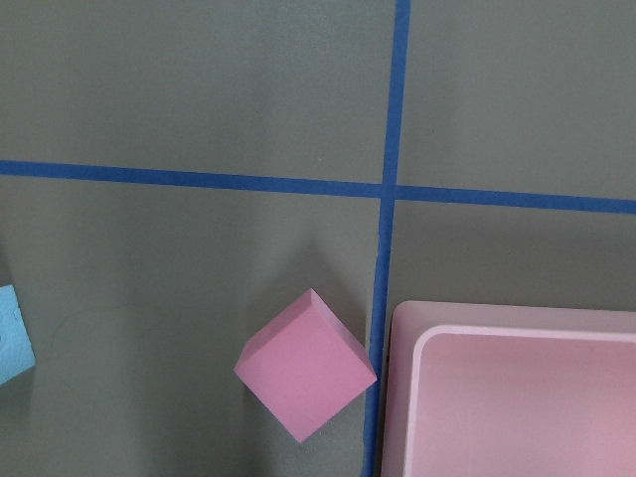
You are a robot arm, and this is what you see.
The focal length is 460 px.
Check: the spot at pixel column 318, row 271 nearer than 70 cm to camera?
Yes

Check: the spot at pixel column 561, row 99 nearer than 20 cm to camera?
No

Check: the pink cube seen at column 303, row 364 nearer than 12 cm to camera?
No

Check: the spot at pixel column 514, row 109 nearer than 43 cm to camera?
Yes

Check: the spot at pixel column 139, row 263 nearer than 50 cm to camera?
Yes

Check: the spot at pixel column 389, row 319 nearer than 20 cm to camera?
No

